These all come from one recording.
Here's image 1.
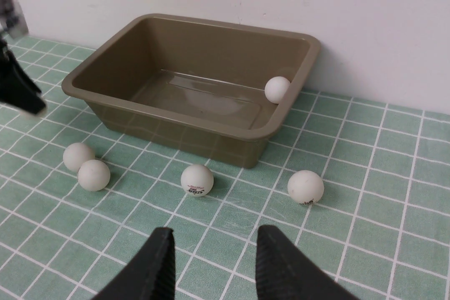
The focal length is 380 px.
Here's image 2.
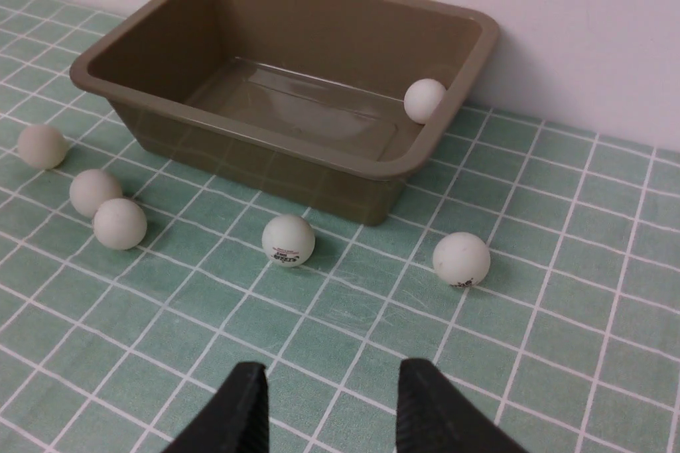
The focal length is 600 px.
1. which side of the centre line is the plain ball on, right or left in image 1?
Right
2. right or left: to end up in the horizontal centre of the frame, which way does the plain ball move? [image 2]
Right
